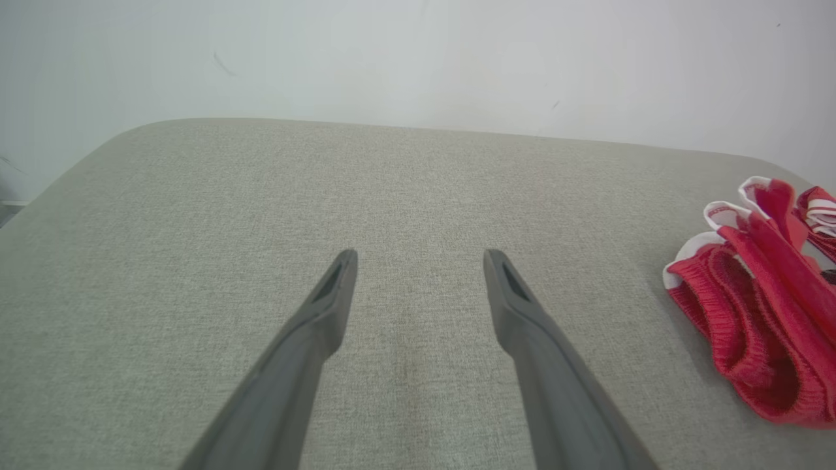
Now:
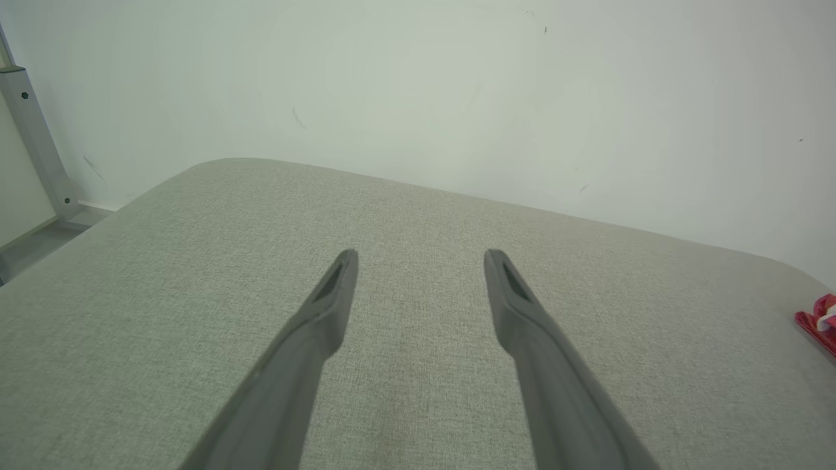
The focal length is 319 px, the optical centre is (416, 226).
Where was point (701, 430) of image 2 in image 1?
[694, 346]
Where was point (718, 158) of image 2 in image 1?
[694, 54]
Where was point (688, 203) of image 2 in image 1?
[663, 108]
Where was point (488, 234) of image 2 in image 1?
[456, 168]
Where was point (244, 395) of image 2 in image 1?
on the gripper
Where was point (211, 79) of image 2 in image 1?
[112, 32]
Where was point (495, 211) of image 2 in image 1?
[462, 142]
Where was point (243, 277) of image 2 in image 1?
[173, 261]
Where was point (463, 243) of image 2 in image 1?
[428, 183]
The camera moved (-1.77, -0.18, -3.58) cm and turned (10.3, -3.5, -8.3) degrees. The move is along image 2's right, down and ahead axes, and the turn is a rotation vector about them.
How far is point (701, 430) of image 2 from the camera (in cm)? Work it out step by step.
In image 1: (694, 346)
Lens distortion: too large to triangulate
Depth by eye ≈ 20.6 cm
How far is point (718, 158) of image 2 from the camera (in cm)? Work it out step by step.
In image 1: (694, 54)
Lens distortion: too large to triangulate
Depth by eye ≈ 57.8 cm
